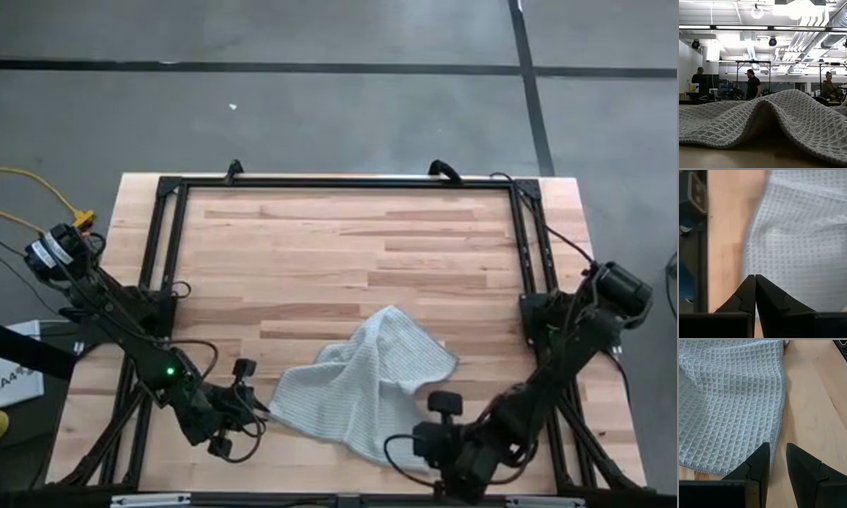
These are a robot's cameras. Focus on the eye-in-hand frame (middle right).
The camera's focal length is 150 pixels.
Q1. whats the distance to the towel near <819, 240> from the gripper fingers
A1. 12.9 cm

